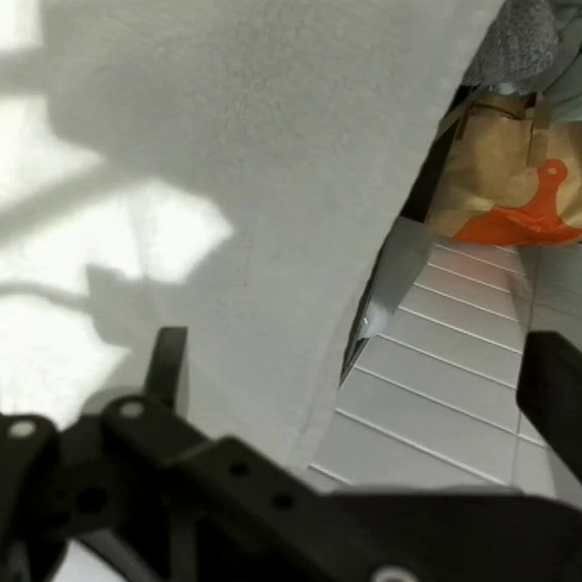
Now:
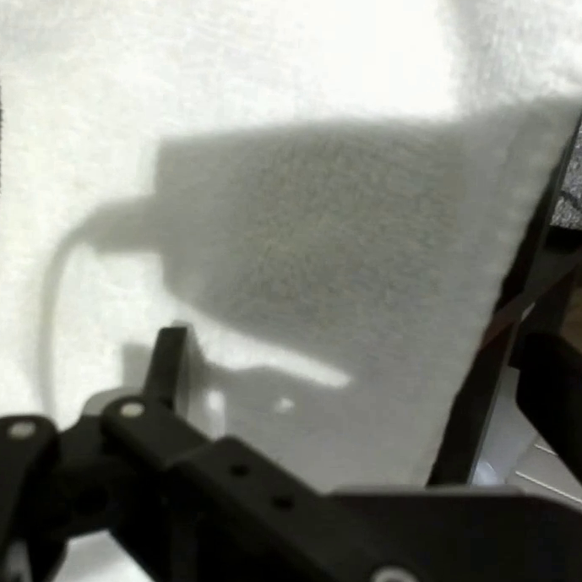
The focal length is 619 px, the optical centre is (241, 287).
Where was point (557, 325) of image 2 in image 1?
[437, 175]
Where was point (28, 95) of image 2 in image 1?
out of view
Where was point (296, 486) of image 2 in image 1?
on the gripper
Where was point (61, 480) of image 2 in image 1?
on the gripper
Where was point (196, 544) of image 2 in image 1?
on the gripper
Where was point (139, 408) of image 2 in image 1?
on the gripper
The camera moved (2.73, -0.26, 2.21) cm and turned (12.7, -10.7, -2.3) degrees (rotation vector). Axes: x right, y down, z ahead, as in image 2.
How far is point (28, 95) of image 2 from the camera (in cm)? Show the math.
In image 1: out of view, so can't triangulate
Depth: about 19.5 cm
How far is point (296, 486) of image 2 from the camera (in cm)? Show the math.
In image 1: it moves with the camera, so can't triangulate
Depth: about 8.8 cm
